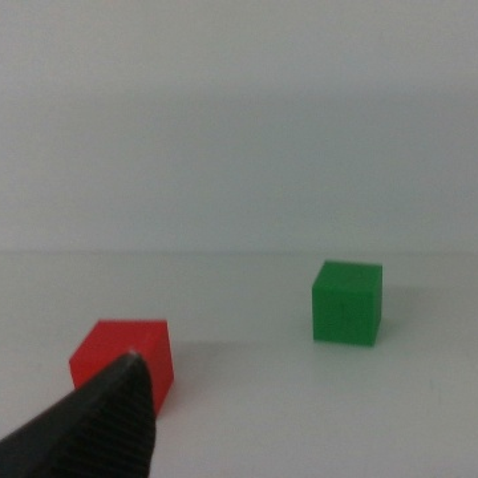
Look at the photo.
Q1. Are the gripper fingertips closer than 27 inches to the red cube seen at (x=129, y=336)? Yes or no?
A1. Yes

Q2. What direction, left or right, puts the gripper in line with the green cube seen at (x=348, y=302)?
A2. right

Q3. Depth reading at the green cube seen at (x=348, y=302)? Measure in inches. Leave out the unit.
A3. 18.7

